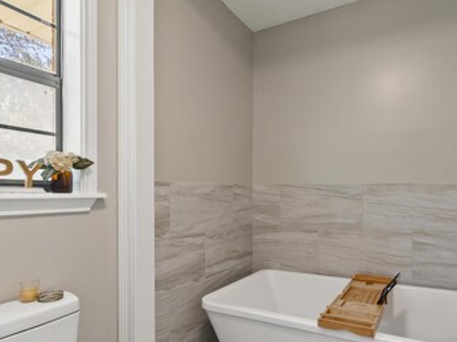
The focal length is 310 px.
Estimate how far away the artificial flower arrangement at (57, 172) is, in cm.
122.2
